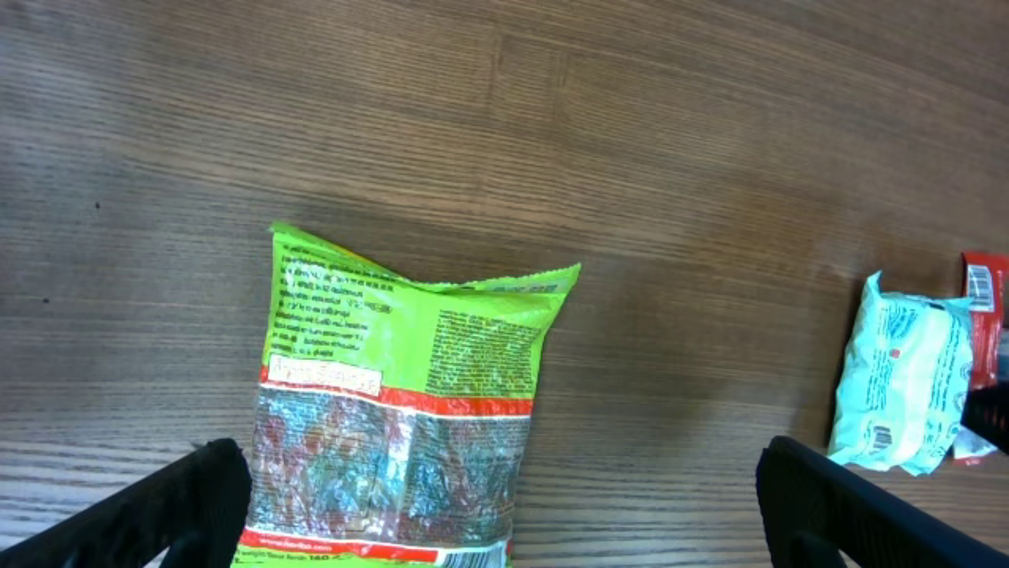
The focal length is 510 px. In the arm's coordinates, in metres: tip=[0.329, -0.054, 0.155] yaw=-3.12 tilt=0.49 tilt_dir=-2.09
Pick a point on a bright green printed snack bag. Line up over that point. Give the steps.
Bright green printed snack bag: pixel (401, 357)
Where the gripper would land: (419, 349)
Offset right in the picture ~ -0.008 m
Offset up in the picture ~ -0.004 m
Picture right, in the arm's axes = (cos(yaw), sin(yaw)) = (cos(-3.12), sin(-3.12)) = (-1.000, -0.022)
Picture up, in the arm's axes = (-sin(yaw), cos(yaw)) = (0.022, -1.000)
Move = offset right * picture right + offset up * picture up = -0.008 * (-1.000, -0.022) + (-0.004) * (0.022, -1.000) = (0.008, 0.004) m
Target = tip + move = (0.329, -0.054) + (0.008, 0.004) = (0.337, -0.050) m
Length of the move = sqrt(0.008**2 + 0.004**2) = 0.009 m
Lined up before the move (within 0.02 m)? 0.009 < 0.02, so yes
